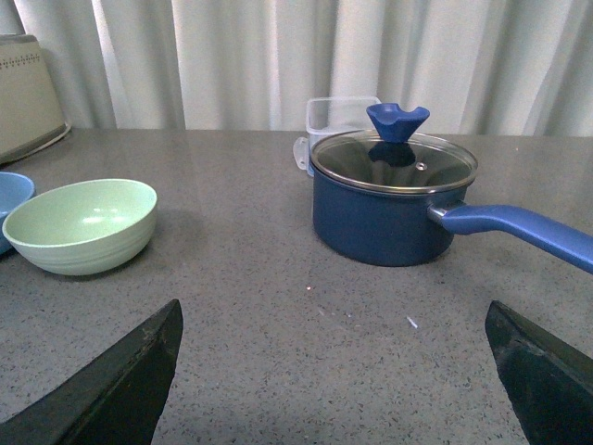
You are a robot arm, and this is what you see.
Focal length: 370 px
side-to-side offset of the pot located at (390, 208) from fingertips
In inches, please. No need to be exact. Right: 3 inches
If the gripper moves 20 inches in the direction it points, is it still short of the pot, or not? No
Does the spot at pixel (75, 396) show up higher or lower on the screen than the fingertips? Lower
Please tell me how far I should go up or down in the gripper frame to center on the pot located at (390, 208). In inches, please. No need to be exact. Down: 3 inches
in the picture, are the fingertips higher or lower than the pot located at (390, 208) Lower
